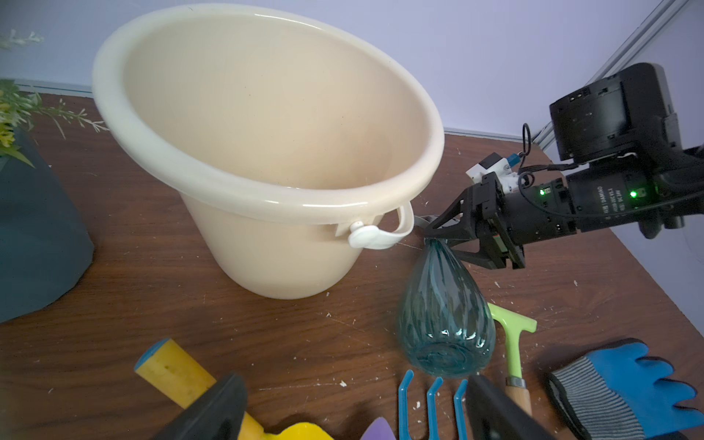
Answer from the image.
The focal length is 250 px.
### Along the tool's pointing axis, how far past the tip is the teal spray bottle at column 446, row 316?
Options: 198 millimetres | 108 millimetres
108 millimetres

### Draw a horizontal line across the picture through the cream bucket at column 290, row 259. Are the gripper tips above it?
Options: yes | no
no

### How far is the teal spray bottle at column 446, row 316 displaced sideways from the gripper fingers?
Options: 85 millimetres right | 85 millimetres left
85 millimetres right

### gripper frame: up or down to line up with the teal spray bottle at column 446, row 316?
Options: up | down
down

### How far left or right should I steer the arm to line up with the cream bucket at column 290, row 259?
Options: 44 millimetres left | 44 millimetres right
44 millimetres left

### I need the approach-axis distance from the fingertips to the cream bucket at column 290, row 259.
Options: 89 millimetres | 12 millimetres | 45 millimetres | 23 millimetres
89 millimetres

